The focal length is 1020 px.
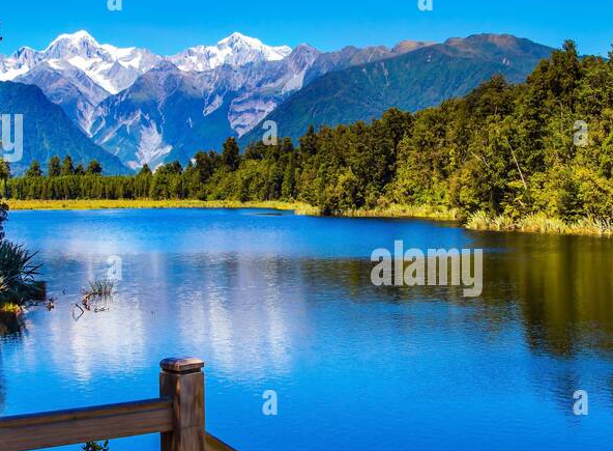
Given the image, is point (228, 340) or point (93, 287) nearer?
point (228, 340)

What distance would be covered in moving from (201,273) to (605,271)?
18991mm

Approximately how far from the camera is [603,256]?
52.2m

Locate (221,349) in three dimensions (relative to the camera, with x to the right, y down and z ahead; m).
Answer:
(-2.27, 3.34, 27.66)

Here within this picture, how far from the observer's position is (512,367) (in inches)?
927

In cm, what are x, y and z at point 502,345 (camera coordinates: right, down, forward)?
(522, 319, 2674)

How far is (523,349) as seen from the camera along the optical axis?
85.1 ft

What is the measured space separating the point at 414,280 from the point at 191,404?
41283mm

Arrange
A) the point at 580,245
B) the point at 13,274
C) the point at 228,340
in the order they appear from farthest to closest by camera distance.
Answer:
the point at 580,245, the point at 13,274, the point at 228,340

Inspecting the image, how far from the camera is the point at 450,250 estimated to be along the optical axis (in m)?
59.5

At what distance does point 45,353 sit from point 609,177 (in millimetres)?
55482

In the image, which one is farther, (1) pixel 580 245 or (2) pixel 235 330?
(1) pixel 580 245

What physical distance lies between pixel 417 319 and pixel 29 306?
13408 millimetres

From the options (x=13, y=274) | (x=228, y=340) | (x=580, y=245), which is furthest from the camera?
(x=580, y=245)

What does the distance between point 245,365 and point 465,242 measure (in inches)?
1716

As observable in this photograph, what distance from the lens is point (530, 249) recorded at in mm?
59939

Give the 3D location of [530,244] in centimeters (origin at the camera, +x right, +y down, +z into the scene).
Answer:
(1433, 115, 6448)

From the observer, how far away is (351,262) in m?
54.9

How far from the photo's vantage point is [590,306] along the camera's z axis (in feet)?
109

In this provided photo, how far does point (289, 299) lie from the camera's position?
1520 inches

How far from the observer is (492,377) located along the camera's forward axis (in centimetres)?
2241

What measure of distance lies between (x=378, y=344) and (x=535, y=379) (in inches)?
259

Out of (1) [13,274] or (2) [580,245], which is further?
(2) [580,245]
